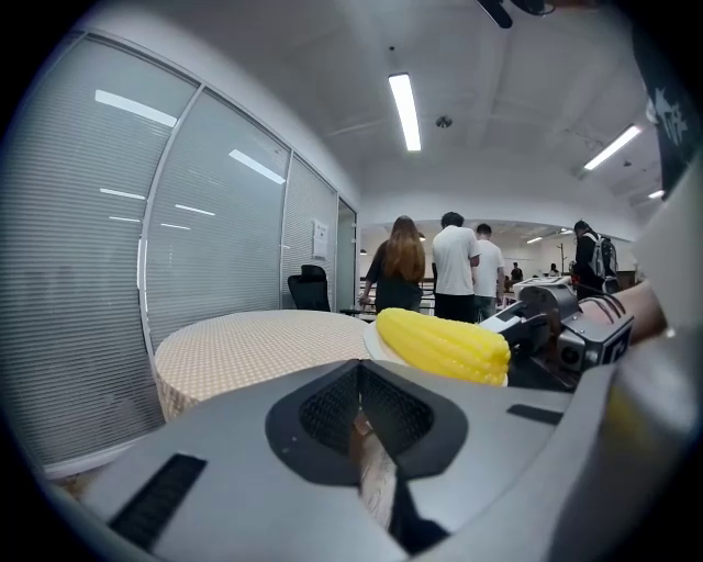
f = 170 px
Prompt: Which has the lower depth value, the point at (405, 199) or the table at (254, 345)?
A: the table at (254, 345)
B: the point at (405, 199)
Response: A

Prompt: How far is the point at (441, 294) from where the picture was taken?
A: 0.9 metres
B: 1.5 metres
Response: B

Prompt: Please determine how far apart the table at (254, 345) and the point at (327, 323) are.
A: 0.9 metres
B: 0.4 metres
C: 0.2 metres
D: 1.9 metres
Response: B

